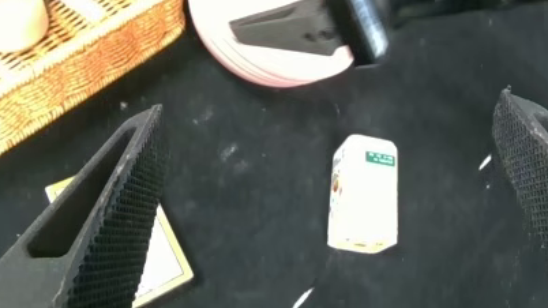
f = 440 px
Out of pixel <490, 273> and pixel <42, 207>, the one further from the camera is pixel <490, 273>.
Relative to the camera, pixel <156, 17> sits at a depth of 34cm.
Looking at pixel <134, 206> and pixel <259, 267>, what sits nearer the lens is pixel <134, 206>.
Pixel <187, 228> lies at roughly 32cm from the camera.
Seen from the camera, pixel <186, 290> lies at a depth of 31cm.
In the real scene, pixel <187, 228> and pixel <259, 267> are separated by 6cm, point to point.
